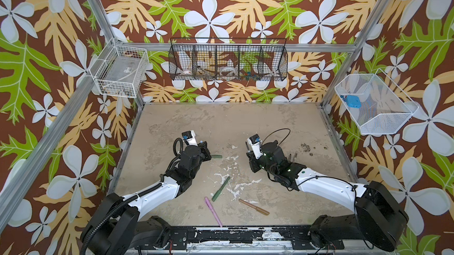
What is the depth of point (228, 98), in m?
1.24
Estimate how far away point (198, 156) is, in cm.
65.6
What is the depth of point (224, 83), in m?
1.15
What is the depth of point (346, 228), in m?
0.54
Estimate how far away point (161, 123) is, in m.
1.13
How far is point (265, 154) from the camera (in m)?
0.66
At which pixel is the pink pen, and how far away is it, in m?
(206, 199), 0.847 m
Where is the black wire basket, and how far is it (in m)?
(217, 58), 0.985 m
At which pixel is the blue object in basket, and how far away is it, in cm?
(354, 101), 87.3 cm
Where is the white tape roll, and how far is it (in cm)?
(230, 72), 109.4 cm
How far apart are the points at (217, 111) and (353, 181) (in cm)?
80.1
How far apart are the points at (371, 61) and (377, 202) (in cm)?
68.3
